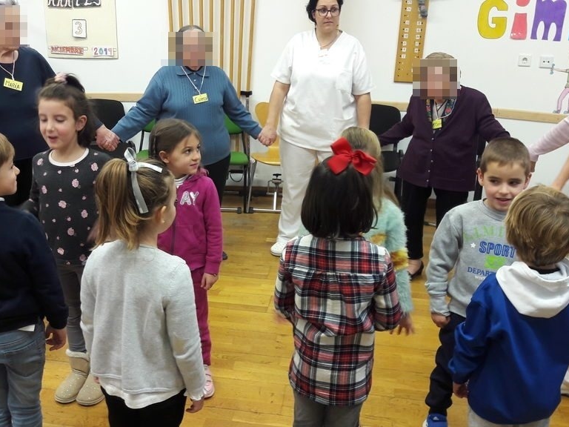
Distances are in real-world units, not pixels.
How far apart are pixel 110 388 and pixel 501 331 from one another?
37.6 inches

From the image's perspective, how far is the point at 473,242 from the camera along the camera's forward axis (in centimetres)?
176

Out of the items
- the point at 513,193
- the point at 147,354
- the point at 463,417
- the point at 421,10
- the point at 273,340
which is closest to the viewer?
the point at 147,354

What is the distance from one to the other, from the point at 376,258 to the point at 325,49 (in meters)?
2.16

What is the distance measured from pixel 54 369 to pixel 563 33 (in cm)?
412

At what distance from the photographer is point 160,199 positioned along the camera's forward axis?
48.1 inches

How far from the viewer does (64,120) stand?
1782 mm

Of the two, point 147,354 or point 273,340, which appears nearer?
point 147,354

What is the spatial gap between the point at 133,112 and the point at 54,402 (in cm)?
136

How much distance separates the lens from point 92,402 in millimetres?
2051

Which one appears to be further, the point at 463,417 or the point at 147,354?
the point at 463,417

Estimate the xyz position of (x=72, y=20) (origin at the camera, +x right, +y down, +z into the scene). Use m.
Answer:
(-1.79, -1.63, 4.48)

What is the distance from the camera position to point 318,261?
1.34 m

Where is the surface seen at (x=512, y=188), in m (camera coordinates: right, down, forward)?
(0.72, -0.08, 1.75)

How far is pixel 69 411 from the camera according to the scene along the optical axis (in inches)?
79.6

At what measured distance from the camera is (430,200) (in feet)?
16.3

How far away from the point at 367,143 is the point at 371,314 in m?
0.63

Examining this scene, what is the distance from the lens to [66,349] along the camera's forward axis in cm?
244

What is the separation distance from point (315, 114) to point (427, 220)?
179 centimetres

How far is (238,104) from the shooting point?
2857 mm

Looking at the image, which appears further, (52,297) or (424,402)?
(424,402)

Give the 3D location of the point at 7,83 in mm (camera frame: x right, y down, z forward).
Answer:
(-1174, -552, 2243)

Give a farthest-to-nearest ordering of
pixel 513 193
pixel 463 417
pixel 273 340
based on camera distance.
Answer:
pixel 273 340, pixel 463 417, pixel 513 193
